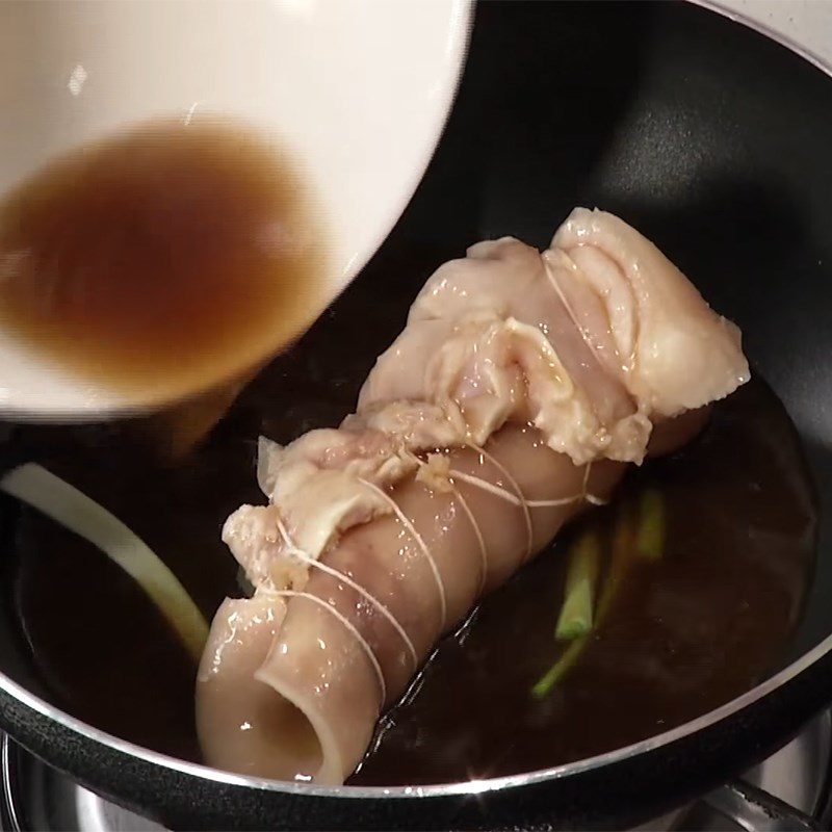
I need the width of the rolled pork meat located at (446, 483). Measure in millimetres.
It measures about 74 millimetres.

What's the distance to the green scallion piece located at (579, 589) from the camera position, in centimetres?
Somewhere near 50.5 centimetres.

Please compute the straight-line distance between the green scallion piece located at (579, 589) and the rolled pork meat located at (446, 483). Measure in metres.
roughly 0.061 metres

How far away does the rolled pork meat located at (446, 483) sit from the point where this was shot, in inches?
Roughly 19.1 inches from the viewpoint.

